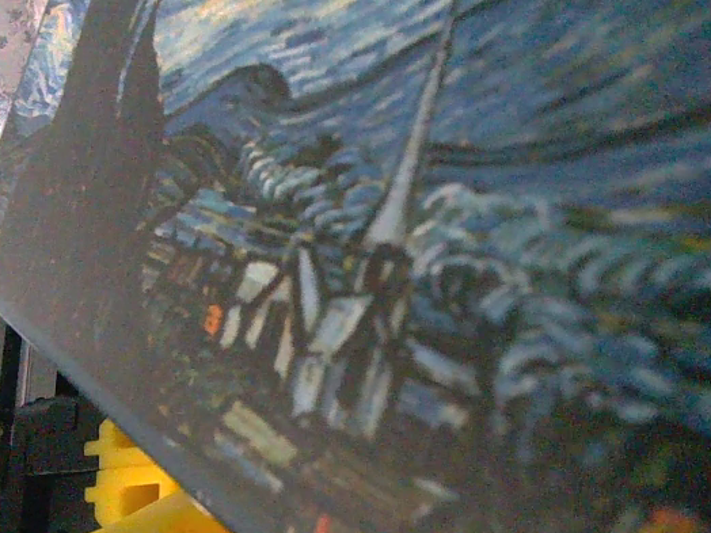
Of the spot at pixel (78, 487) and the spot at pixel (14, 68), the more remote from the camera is the spot at pixel (14, 68).
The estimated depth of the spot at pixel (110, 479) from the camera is 12.7 cm.
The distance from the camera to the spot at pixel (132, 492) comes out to 12.6 cm.
